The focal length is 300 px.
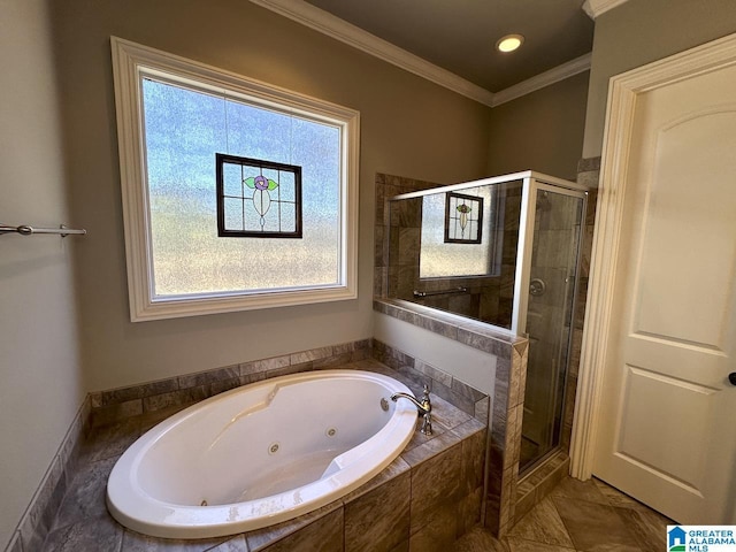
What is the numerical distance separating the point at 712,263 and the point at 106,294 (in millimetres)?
2881

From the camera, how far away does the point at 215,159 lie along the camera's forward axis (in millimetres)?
1680

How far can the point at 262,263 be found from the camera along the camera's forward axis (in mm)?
1894

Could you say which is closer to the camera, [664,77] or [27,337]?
[27,337]

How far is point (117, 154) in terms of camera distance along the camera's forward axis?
1.40 m

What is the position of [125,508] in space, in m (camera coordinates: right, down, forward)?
(-0.80, 0.77, 0.98)

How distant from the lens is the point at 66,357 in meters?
1.22

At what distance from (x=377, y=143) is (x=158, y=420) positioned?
2.16m

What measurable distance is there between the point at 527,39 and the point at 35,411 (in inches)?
121

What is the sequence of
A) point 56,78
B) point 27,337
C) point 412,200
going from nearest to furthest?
point 27,337
point 56,78
point 412,200

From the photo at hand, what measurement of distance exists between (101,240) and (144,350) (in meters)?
0.58

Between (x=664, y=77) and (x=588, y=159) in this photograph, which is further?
(x=588, y=159)

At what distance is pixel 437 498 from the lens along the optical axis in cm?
131

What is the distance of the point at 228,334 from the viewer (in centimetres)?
177

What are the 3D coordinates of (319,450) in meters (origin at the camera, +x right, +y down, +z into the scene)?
(-0.31, 1.10, 1.87)

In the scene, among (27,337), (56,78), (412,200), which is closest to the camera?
(27,337)

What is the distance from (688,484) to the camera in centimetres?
151

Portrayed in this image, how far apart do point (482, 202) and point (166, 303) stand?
203cm

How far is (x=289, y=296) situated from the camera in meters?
1.93

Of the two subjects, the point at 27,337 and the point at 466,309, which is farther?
the point at 466,309

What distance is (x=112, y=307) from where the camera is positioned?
4.80 feet

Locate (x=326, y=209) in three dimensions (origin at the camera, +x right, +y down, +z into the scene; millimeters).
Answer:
(-292, -461, 2068)

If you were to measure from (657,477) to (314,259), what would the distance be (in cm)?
233
